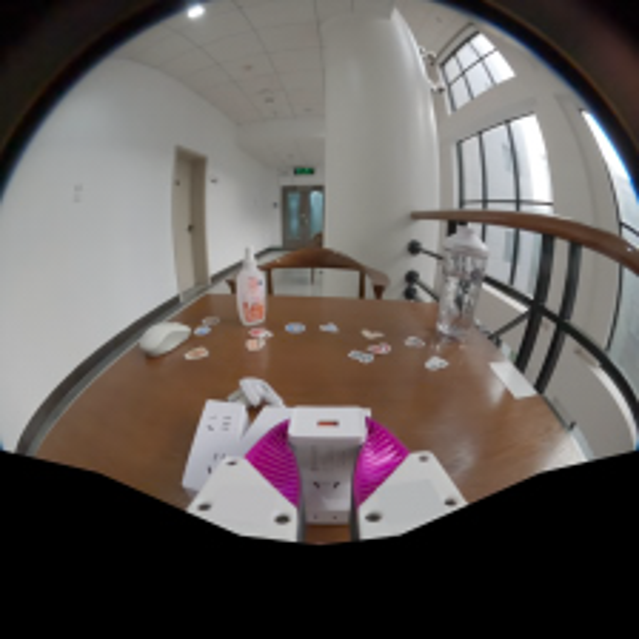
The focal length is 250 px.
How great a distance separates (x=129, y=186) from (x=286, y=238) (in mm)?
6004

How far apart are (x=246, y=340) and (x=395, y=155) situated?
1.471 m

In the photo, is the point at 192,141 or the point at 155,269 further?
the point at 192,141

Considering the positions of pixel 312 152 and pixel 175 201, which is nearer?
pixel 175 201

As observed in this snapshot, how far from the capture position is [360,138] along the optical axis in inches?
50.26

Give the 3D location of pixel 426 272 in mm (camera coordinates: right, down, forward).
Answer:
(683, -297, 1485)

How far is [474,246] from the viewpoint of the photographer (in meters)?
0.344

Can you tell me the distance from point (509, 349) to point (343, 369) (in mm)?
3723

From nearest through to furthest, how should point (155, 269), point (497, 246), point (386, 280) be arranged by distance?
point (386, 280) < point (155, 269) < point (497, 246)

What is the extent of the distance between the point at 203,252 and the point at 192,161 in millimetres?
1541

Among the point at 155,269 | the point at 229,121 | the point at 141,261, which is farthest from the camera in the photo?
the point at 229,121

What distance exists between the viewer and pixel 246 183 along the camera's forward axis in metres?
4.924

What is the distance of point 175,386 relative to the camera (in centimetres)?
28.7

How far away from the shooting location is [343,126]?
1.311m

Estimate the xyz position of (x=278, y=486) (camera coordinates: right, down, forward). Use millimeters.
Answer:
(-17, 66, 81)

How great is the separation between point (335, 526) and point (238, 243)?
17.307 ft

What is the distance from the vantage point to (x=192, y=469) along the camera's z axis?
5.74 inches

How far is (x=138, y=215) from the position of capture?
6.085 ft

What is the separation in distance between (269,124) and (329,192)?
408.9cm

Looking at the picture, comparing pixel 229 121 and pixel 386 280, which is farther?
pixel 229 121

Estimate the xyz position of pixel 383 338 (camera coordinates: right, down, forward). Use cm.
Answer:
(11.3, 3.4, 43.4)

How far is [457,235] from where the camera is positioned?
364mm

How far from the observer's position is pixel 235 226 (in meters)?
4.584
